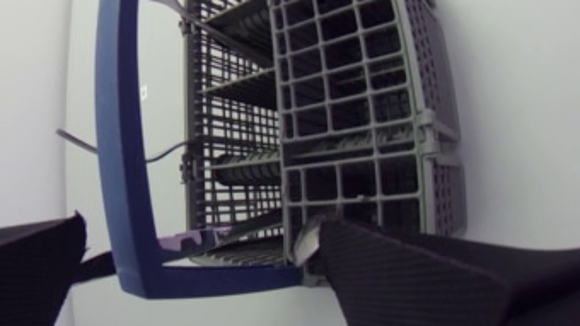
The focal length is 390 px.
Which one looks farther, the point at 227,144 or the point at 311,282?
the point at 227,144

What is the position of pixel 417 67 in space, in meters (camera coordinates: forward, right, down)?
(0.156, 0.056, -0.039)

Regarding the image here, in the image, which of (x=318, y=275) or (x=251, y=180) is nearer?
(x=318, y=275)

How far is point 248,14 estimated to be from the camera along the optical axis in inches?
9.41

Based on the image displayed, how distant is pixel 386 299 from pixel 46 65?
0.759 metres

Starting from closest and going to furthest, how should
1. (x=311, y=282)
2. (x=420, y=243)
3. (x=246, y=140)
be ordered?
(x=420, y=243) < (x=311, y=282) < (x=246, y=140)

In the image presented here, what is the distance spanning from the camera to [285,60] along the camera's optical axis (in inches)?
7.64

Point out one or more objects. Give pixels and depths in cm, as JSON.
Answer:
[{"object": "grey basket", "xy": [355, 70], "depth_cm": 17.4}]

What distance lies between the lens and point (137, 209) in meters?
0.115

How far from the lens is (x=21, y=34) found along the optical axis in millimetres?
578

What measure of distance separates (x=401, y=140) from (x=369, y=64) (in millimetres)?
37

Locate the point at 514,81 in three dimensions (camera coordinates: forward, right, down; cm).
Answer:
(23.1, 15.8, -5.0)

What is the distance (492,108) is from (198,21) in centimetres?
21.2

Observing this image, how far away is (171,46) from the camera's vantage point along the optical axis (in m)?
0.442

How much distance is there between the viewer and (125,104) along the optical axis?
11.4cm

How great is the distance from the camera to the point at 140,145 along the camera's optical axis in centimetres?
11.8

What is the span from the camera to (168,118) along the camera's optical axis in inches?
17.24

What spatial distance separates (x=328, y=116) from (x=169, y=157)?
0.979ft
